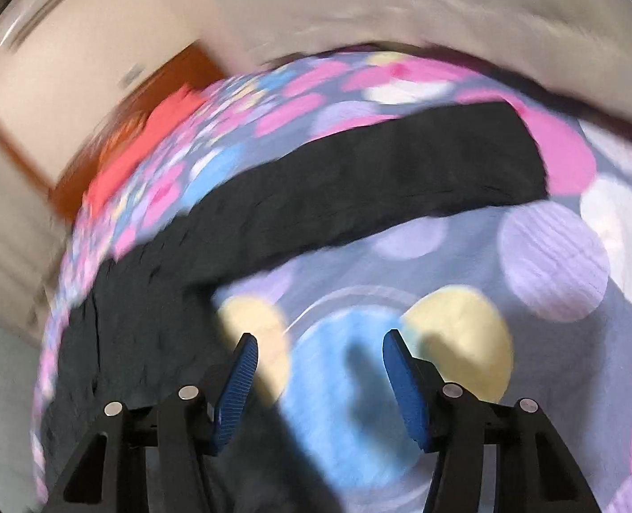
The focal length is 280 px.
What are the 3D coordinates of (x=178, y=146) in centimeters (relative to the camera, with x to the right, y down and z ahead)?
(-42.9, -34.6, 73.0)

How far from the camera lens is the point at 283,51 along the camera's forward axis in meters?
0.66

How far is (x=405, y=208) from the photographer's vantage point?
17.3 cm

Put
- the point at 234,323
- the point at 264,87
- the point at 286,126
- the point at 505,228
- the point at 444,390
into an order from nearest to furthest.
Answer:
the point at 444,390 → the point at 505,228 → the point at 234,323 → the point at 286,126 → the point at 264,87

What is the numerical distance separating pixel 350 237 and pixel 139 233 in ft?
1.55

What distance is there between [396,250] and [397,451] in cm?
12.6

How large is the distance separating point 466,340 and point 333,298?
0.297ft

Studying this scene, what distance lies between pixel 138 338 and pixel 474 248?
29.7cm

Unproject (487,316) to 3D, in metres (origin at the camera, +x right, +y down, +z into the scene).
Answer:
(0.094, 0.032, 0.126)

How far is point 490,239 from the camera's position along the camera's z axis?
149mm

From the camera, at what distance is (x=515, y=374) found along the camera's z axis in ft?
0.33

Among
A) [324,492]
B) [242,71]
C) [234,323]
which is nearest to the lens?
[324,492]

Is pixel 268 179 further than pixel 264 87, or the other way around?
pixel 264 87

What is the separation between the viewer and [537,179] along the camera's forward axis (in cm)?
14.0

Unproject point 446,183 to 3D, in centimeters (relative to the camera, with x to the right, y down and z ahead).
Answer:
(8.7, -5.0, 16.4)

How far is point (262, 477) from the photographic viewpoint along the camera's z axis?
11.7 centimetres

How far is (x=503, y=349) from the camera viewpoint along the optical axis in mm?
112

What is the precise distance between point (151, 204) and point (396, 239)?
0.55m

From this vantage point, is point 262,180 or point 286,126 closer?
point 262,180

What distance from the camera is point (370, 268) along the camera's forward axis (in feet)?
0.59

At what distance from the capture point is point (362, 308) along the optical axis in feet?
0.55

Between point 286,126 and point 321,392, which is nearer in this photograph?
point 321,392
